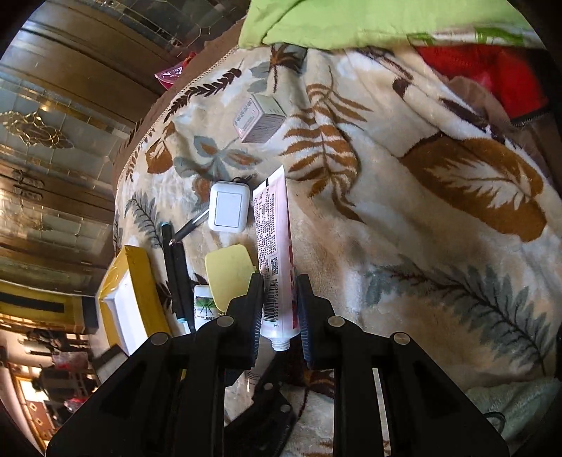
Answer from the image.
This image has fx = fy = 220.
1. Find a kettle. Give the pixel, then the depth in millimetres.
There isn't a kettle in this view.
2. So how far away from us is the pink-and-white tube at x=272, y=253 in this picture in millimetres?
121 millimeters
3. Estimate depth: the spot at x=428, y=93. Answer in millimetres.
127 millimeters
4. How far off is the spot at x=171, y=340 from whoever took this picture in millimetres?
66 millimeters
